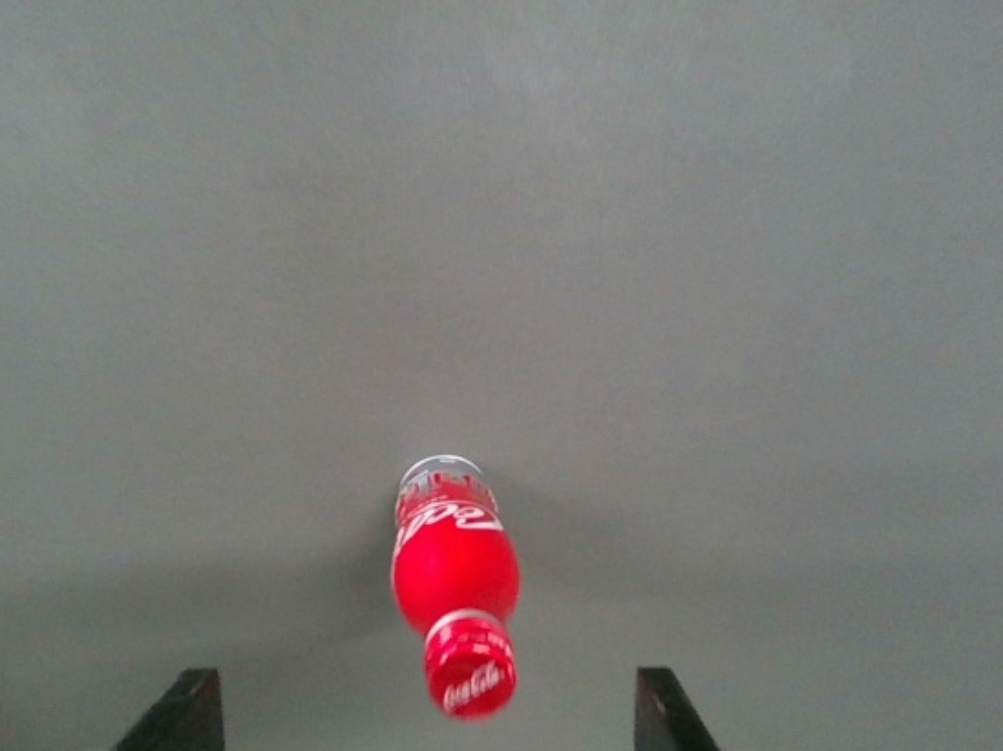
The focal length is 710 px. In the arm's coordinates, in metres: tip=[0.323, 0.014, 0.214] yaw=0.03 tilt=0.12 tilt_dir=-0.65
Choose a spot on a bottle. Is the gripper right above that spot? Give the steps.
Bottle: pixel (453, 565)
Spot straight below the gripper: (409, 455)
Gap right in the picture ≈ 0.014 m
Gap up in the picture ≈ -0.008 m
Picture right, in the arm's axes = (cos(yaw), sin(yaw)) = (cos(0.03), sin(0.03)) = (1.000, 0.030)
Picture up, in the arm's axes = (-sin(yaw), cos(yaw)) = (-0.030, 1.000)
Move = gap right · picture right + gap up · picture up = 0.014 · (1.000, 0.030) + (-0.008) · (-0.030, 1.000) = (0.014, -0.008) m
New position = tip + move = (0.323, 0.014) + (0.014, -0.008) = (0.337, 0.006) m
Distance to move = √(0.014² + (-0.008)²) = 0.016 m
Lined up (within 0.02 m)? 0.016 < 0.02, so yes
